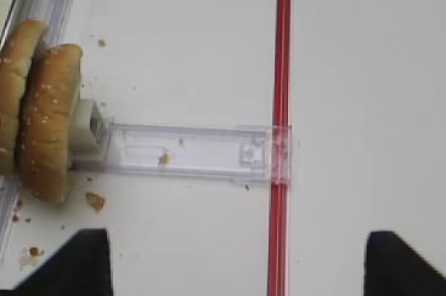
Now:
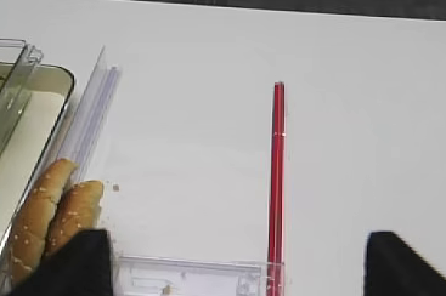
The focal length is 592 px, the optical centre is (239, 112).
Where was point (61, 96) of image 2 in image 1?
out of view
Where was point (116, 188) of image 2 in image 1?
[101, 43]
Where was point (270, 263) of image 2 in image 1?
[276, 127]
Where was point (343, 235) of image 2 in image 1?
[357, 92]
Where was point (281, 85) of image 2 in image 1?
out of view
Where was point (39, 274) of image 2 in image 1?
on the gripper
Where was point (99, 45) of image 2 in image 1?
out of view
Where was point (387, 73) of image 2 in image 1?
out of view
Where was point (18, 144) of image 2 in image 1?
out of view
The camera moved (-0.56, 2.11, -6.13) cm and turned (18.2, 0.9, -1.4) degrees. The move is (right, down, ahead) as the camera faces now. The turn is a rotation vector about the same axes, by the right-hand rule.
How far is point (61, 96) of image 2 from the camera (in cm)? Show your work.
Same point in image 1: out of view, so can't triangulate
Depth by eye ≈ 54.9 cm
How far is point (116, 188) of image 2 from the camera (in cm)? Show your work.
Same point in image 1: (101, 43)
Lens distortion: small
Corrected for the turn = (101, 43) rotated by (-18.2, -0.9, 1.4) degrees = (89, 230)
Parallax in y = 230 − 188 = 42 px
Pixels from centre = 230 − 112 = 118 px
Depth = (focal length × move down − pixels from centre × move ahead) / parallax = (592 × 2.11 − 118 × (-6.13)) / 42 = (1249.12 − (-723.34)) / 42 = 1972.46 / 42 = 47.0 cm
